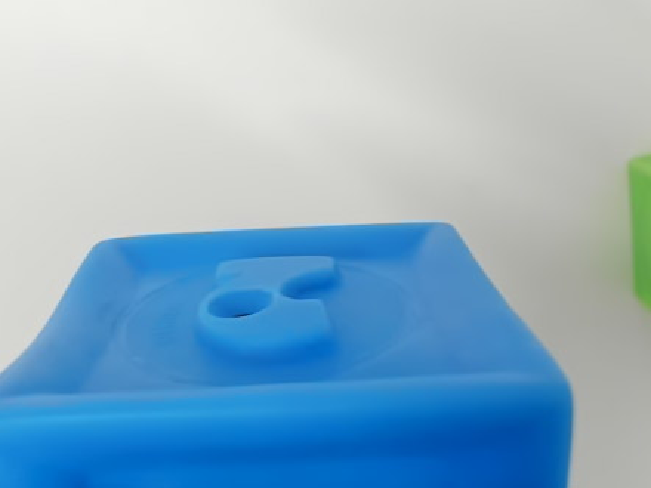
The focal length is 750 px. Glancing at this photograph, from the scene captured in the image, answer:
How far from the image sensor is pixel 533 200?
0.882 ft

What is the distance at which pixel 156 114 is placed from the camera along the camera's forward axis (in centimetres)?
25.3

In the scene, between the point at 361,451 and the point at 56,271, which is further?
the point at 56,271

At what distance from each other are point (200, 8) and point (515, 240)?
136mm

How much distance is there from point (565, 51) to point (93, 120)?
0.525 feet

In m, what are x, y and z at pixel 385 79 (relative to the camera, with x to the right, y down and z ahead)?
(0.020, -0.056, 0.254)

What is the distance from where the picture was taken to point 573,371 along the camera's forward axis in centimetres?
28.9

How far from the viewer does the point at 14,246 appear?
0.862 ft

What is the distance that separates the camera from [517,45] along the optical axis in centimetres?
25.3

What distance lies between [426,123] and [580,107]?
0.171 feet

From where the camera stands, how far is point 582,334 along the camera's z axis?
284 mm

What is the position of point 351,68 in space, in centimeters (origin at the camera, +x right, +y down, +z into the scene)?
(0.9, -5.9, 25.3)

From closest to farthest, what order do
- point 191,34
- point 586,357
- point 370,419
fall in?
point 370,419 < point 191,34 < point 586,357

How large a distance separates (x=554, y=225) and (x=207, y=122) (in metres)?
0.13

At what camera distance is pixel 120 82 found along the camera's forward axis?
24.9cm

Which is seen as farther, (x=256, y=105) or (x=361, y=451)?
(x=256, y=105)

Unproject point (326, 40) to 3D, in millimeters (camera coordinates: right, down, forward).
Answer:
(0, -68, 250)

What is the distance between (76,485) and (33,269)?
208 mm

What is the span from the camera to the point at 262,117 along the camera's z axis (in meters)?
0.26

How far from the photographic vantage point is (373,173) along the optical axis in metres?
0.26

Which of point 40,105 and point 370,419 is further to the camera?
point 40,105

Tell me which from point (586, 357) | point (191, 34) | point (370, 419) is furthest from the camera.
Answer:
point (586, 357)

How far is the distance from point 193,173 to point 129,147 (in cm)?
2.3
